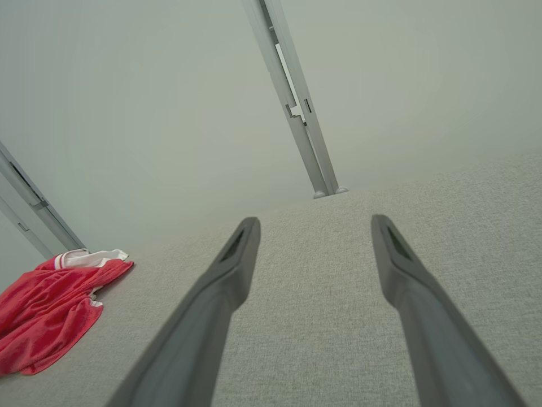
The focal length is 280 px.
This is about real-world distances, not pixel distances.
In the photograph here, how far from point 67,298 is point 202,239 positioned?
21.7cm

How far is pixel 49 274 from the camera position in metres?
0.50

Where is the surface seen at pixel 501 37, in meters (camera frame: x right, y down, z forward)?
(0.496, -0.361, 0.530)

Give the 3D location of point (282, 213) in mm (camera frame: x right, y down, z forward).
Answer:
(21, 19, 504)

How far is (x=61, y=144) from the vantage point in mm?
981

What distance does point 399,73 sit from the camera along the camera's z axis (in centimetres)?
61.9

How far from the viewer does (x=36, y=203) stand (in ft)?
3.61

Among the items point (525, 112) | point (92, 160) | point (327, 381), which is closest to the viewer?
point (327, 381)

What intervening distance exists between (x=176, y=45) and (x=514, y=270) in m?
0.83

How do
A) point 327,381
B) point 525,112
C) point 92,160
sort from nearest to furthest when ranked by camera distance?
point 327,381
point 525,112
point 92,160

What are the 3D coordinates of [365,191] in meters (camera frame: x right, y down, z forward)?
(0.156, -0.019, 0.448)

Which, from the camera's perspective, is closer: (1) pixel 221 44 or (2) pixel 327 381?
(2) pixel 327 381

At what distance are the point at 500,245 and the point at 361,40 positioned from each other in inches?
21.68

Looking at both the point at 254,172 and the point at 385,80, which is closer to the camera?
the point at 385,80

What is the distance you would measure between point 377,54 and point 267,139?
13.80 inches

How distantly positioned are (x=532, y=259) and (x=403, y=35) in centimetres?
56.3

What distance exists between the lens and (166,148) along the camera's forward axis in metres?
0.89

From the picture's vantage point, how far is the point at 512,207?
275mm

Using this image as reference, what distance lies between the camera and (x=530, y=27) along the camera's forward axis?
507 millimetres

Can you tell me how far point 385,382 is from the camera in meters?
0.19

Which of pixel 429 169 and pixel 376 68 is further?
pixel 429 169

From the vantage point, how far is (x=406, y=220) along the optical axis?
1.085 ft

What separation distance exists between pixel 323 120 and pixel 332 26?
213 mm
